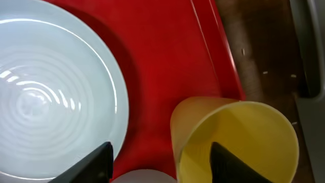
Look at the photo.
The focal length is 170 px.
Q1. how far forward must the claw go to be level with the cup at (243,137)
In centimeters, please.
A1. Looks like 3.4 cm.

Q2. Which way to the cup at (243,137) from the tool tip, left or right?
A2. Confirmed: right.

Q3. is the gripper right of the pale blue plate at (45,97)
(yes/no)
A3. yes

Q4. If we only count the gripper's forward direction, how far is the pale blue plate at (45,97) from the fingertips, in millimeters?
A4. Still 69 mm.

